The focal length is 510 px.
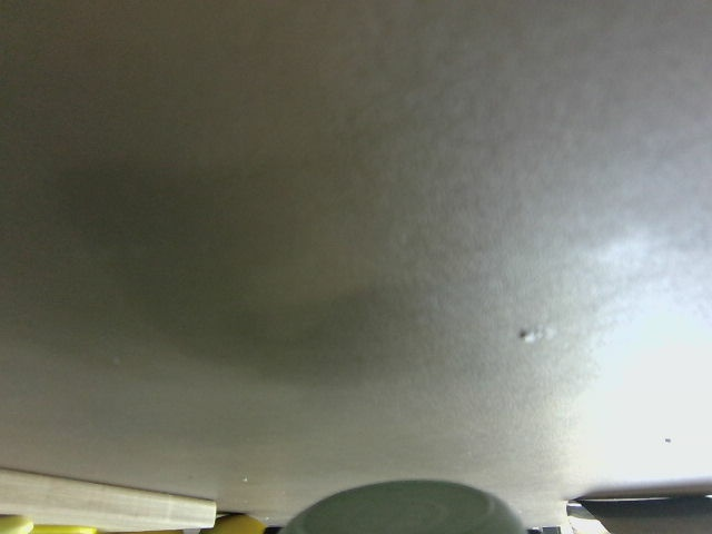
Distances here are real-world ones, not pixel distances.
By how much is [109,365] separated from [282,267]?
0.062m

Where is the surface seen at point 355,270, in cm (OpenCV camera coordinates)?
(0.0, 0.1, 8.1)

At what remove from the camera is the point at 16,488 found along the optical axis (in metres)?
0.235

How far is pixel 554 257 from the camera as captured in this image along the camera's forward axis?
78mm

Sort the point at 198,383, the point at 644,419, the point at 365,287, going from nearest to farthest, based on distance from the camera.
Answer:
1. the point at 365,287
2. the point at 198,383
3. the point at 644,419

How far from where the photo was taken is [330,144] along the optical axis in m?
0.056

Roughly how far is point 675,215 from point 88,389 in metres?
0.134

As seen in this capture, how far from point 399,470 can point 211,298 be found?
0.199 m

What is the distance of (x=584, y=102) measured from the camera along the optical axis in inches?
2.03

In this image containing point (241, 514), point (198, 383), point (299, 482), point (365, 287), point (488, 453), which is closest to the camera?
point (365, 287)

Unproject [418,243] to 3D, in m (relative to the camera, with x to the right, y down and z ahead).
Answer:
(0.009, -0.003, 0.074)

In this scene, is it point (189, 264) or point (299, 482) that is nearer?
point (189, 264)

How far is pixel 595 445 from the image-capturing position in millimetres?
212

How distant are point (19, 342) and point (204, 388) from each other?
0.044m

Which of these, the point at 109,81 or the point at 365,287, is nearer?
the point at 109,81

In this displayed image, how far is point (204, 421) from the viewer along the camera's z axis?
0.161 meters

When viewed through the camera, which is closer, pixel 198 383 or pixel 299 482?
pixel 198 383

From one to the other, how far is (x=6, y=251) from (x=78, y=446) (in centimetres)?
14.8

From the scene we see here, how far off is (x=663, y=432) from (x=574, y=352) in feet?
0.358

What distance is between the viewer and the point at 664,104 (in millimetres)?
52

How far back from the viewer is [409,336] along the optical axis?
10.4 centimetres

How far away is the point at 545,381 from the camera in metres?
0.133

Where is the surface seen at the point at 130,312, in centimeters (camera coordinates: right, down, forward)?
(-4.1, 0.8, 9.2)
